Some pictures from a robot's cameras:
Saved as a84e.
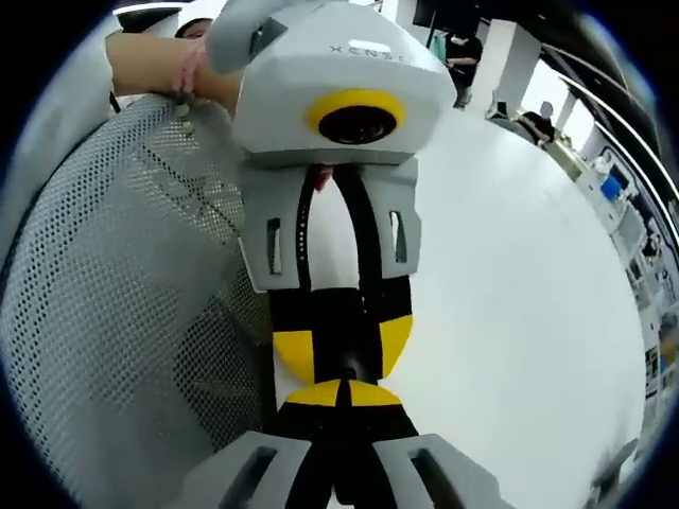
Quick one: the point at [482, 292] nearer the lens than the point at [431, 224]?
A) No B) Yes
B) Yes
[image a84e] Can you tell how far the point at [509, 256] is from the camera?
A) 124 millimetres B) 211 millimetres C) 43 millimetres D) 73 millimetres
B) 211 millimetres
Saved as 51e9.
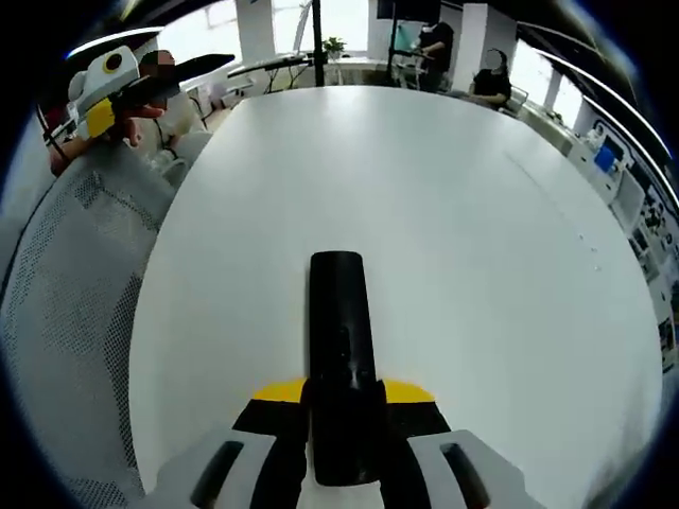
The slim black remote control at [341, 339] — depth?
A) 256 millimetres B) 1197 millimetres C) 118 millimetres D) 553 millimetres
C) 118 millimetres
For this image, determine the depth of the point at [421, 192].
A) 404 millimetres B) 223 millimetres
B) 223 millimetres
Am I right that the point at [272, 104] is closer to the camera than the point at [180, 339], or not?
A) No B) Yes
A) No
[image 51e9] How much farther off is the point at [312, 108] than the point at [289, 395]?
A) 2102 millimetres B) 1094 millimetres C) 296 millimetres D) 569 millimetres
C) 296 millimetres
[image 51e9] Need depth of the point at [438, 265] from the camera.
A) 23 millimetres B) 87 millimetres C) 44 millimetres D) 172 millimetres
D) 172 millimetres
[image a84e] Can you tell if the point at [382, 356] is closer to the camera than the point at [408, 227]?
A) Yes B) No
B) No
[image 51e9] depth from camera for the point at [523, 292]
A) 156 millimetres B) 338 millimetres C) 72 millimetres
A) 156 millimetres
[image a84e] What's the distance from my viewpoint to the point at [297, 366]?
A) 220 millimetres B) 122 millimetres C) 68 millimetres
B) 122 millimetres
